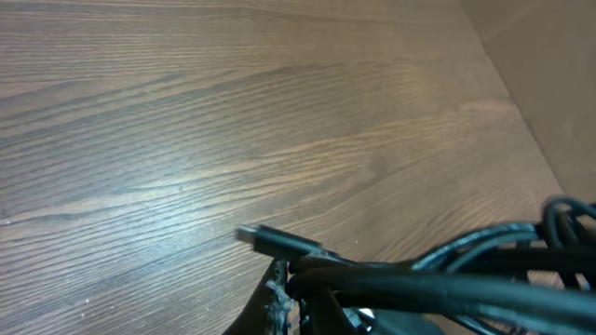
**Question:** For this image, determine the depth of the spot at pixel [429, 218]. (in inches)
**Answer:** 18.2 inches.

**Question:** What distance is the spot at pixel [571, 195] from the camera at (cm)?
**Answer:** 68.5 centimetres.

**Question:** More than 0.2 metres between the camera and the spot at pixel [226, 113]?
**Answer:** Yes.

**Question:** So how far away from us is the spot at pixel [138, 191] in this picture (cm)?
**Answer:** 29.0 centimetres.

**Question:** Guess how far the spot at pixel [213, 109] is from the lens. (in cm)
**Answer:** 35.6 centimetres.

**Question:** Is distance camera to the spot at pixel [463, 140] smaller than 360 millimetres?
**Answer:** No.

